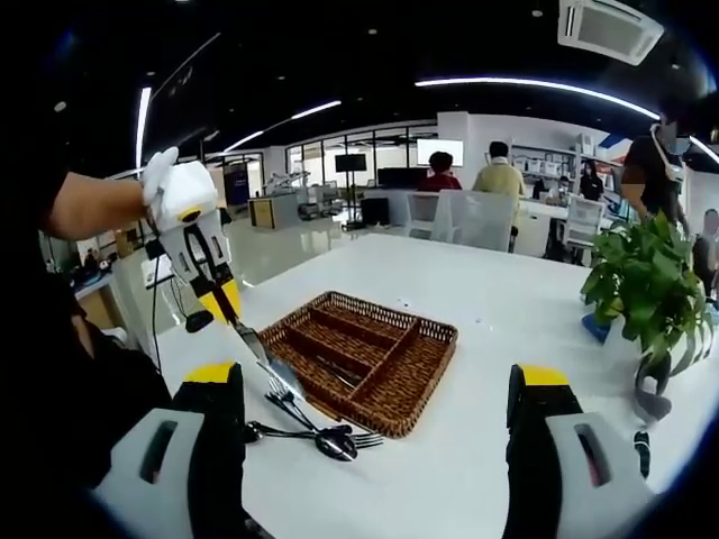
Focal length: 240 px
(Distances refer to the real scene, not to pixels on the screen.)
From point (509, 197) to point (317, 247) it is 10.5 ft.
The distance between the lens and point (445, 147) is 9.3 ft.
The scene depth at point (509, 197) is 3.5 ft.
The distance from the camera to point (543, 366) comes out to 1.2 ft.
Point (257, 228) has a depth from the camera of 17.7 ft.
